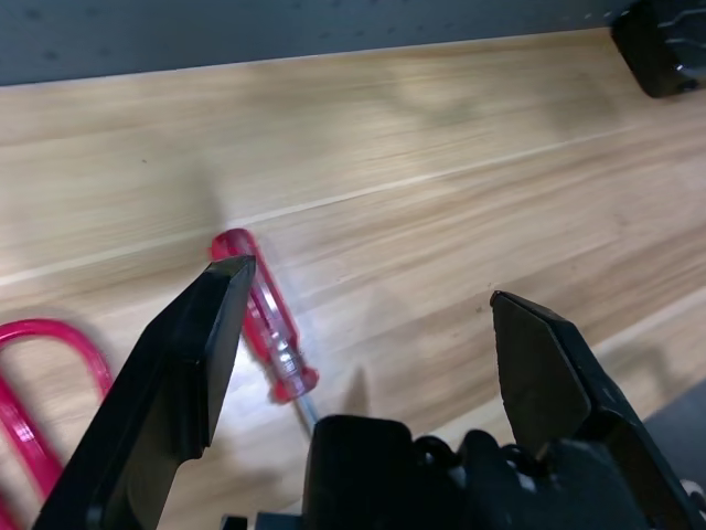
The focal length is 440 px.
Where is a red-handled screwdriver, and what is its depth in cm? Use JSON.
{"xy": [268, 325], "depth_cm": 19.9}
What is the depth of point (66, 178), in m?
0.213
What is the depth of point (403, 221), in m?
0.251
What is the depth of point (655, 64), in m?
0.337
